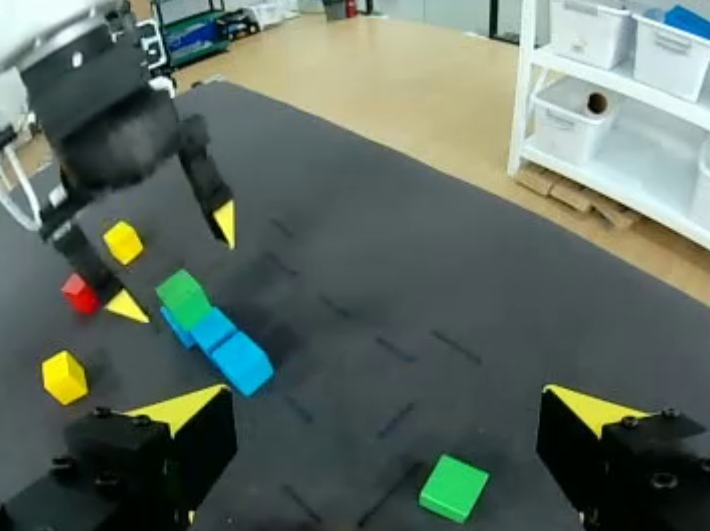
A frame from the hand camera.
Between point (137,61) and point (229,59), the greater distance from the camera belongs to point (229,59).
Of point (323,71) and point (388,393), the one sitting further away is point (323,71).
Of point (293,177) and point (366,125), the more remote from the camera is point (366,125).
The distance from point (137,61) to point (366,125) is 1.96 m.
